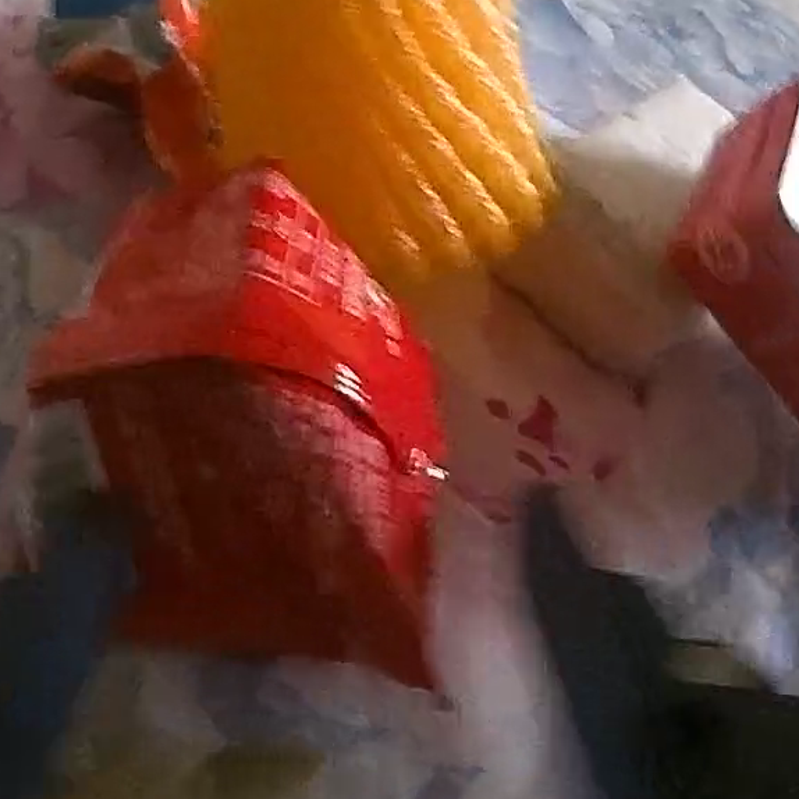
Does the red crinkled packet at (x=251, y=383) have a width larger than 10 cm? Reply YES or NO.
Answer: NO
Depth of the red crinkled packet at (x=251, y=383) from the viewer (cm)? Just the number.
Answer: 11
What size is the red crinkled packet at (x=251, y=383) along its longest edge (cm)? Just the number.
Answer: 7
